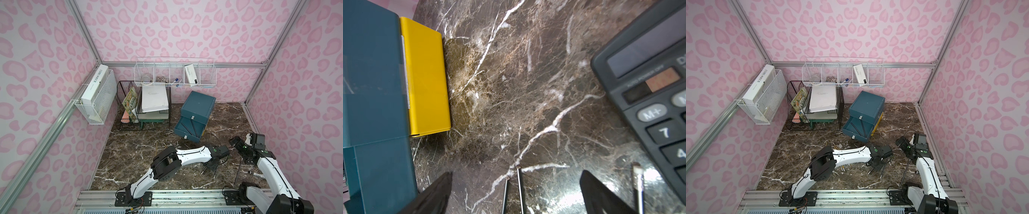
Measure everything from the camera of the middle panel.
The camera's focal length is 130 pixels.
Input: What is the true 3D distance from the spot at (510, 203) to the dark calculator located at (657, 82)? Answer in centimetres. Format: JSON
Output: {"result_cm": 23.1}
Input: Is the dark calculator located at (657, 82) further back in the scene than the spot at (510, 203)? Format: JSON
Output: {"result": false}
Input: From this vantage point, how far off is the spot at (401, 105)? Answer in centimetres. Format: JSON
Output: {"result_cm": 20.4}
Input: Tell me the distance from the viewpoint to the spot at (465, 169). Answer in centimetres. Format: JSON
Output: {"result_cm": 26.5}
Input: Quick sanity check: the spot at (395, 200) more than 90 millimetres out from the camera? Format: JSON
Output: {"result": true}
